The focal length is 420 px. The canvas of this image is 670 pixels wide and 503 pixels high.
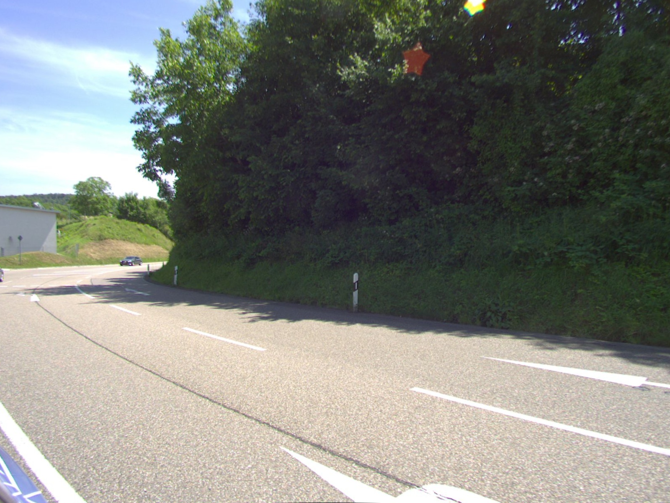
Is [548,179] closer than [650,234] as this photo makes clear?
No

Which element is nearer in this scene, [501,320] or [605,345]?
[605,345]

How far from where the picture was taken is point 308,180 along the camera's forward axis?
18842mm

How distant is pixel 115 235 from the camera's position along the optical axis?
254ft

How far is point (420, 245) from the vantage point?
41.3 ft

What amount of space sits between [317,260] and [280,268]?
101 inches

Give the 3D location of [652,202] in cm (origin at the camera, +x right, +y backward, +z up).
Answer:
(716, -951, 107)

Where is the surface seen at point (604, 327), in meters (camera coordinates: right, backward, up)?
(5.11, -8.01, -1.41)

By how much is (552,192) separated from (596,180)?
1057mm

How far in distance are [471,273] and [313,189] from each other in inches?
375

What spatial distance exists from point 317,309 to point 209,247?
15348mm

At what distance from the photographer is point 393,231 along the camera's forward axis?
1547 cm

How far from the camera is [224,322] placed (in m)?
11.5

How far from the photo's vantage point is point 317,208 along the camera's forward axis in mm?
18381

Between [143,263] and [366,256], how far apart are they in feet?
240

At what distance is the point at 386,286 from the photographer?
501 inches

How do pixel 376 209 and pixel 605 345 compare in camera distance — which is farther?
pixel 376 209

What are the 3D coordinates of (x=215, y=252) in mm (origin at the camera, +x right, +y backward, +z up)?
(-7127, -24883, -62)

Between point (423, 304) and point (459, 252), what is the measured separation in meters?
1.72

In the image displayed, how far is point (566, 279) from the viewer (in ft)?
30.6

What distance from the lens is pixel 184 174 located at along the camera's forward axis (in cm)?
2160

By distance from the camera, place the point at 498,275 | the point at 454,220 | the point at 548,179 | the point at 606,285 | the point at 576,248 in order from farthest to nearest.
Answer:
the point at 454,220
the point at 548,179
the point at 498,275
the point at 576,248
the point at 606,285

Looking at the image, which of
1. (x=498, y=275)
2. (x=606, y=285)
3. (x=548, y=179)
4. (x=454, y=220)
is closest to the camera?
(x=606, y=285)
